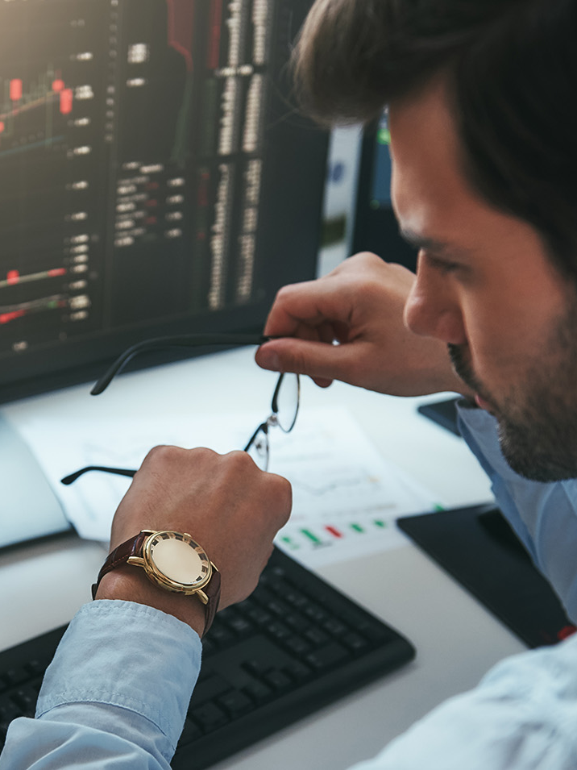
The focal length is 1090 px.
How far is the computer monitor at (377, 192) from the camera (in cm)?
135.9
